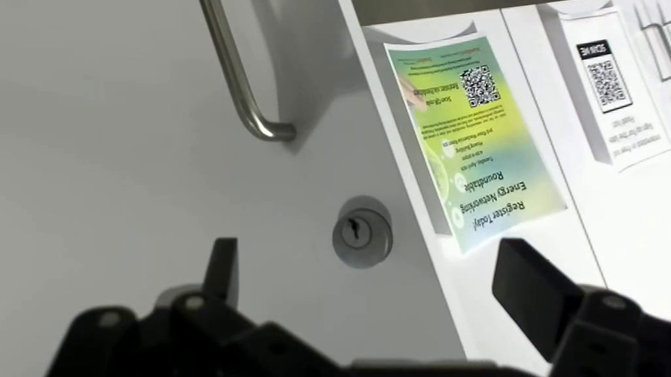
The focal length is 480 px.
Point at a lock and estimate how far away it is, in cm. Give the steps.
Pixel: (363, 234)
Edges: (362, 196), (362, 268)
Apparent size = 268 − 196 = 72 px
Real size ≈ 2.8 cm
Depth = focal length × real size ÷ apparent size = 480 × 2.8 ÷ 72 = 18.7 cm
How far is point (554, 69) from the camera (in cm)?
77.4
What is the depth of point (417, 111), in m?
0.620
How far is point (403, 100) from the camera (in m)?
0.612
